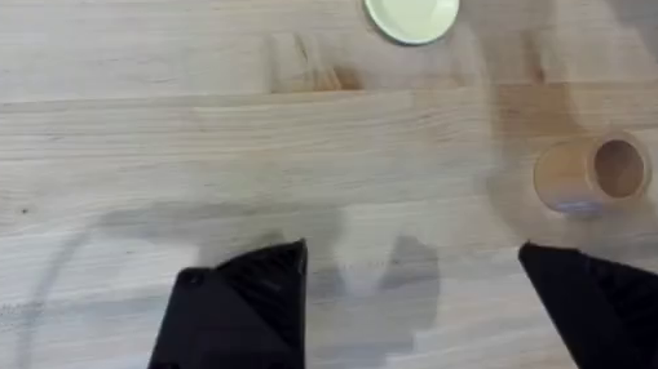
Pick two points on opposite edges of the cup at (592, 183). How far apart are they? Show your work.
Actual size ≈ 5.5 cm
Edge pixels: (584, 138), (597, 209)
Size in pixels = √((597 − 584)² + (209 − 138)²) = 72 px
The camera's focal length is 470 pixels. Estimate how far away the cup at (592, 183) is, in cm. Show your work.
Depth = focal length × actual size / size in pixels = 470 × 5.5 / 72 = 35.9 cm
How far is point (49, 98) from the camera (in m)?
0.33
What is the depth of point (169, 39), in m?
0.34
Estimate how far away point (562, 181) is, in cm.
36.9
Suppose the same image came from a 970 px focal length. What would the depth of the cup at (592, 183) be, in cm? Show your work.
Depth = focal length × actual size / size in pixels = 970 × 5.5 / 72 = 74.1 cm
